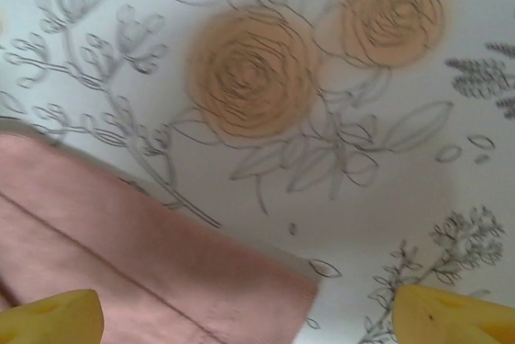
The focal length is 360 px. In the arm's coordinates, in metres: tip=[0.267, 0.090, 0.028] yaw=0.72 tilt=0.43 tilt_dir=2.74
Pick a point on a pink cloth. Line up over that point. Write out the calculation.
Pink cloth: pixel (202, 312)
Going straight down, the gripper lands at: (257, 281)
Offset right in the picture ≈ -0.018 m
Offset up in the picture ≈ -0.011 m
Picture right, in the arm's axes = (cos(yaw), sin(yaw)) = (cos(0.72), sin(0.72)) = (0.752, 0.659)
Picture up, in the arm's axes = (-sin(yaw), cos(yaw)) = (-0.659, 0.752)
Move = offset right × picture right + offset up × picture up = -0.018 × (0.752, 0.659) + (-0.011) × (-0.659, 0.752) = (-0.006, -0.020) m
Goal = tip + move = (0.267, 0.090) + (-0.006, -0.020) = (0.261, 0.070) m
Distance to move = √((-0.006)² + (-0.020)²) = 0.021 m
Lined up already (within 0.02 m)? 0.021 ≥ 0.02, so no
